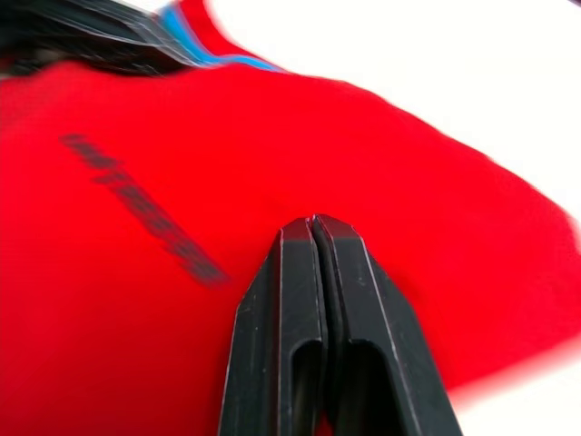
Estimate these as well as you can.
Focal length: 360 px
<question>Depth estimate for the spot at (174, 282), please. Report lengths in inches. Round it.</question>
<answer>4 in</answer>
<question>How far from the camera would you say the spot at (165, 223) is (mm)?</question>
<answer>101 mm</answer>
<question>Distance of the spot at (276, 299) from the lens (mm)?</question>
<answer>62 mm</answer>
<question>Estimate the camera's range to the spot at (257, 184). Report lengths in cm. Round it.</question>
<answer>11 cm</answer>
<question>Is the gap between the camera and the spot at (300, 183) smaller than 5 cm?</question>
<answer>No</answer>
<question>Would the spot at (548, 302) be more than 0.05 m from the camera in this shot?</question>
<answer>Yes</answer>
